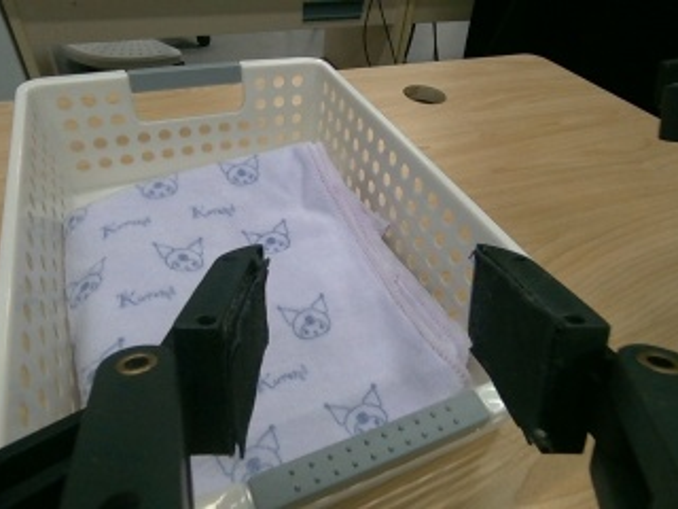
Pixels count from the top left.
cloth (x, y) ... x=166, y=283
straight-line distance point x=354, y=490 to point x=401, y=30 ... 65 in
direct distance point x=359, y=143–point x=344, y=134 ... 1 in
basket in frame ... Yep
